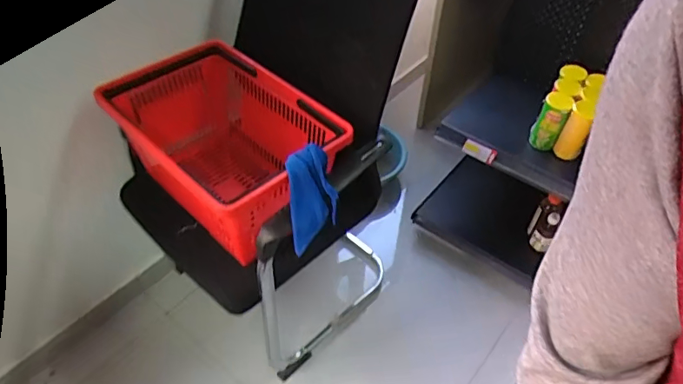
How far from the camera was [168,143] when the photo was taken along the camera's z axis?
1172 mm

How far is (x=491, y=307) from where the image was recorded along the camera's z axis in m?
1.443

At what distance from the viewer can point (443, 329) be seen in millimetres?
1439

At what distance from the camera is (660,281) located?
261 millimetres

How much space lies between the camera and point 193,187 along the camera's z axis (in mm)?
845

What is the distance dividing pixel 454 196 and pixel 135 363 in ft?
3.499

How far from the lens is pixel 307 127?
3.427 feet

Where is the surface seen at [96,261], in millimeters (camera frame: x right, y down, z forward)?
(-640, 180, 1306)

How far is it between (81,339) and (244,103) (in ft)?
2.573

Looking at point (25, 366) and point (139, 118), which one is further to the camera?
point (25, 366)

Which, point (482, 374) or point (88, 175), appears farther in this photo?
point (482, 374)

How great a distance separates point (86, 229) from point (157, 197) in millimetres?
265

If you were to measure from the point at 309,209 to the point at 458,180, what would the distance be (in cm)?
88.5

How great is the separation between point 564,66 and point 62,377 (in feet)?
5.203

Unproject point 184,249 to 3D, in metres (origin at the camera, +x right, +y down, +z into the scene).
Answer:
(-0.335, 0.123, 1.070)

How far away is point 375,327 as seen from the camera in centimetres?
145.6

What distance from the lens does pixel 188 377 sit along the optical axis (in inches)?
53.63

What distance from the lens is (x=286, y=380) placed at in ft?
4.270

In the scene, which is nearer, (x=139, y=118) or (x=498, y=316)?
(x=139, y=118)

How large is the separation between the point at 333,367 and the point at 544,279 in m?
1.063

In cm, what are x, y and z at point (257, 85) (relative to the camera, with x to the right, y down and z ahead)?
(-18.6, -23.6, 111.1)
